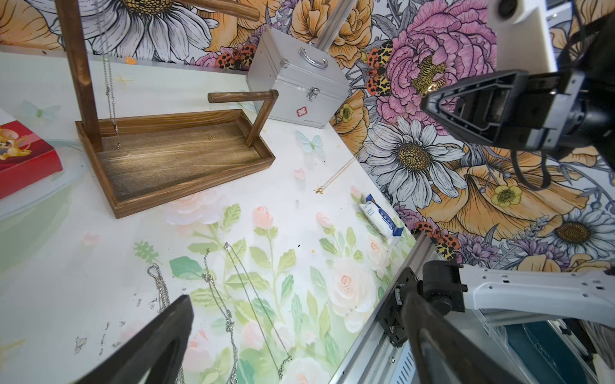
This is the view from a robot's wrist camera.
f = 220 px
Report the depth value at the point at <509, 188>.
about 58.0 cm
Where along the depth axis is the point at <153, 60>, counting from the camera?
about 53.6 cm
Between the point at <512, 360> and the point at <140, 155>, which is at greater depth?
the point at <512, 360>
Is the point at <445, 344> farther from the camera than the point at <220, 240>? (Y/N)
N
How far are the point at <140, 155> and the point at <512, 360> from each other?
about 104.8 cm
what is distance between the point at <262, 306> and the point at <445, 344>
about 33.3 cm
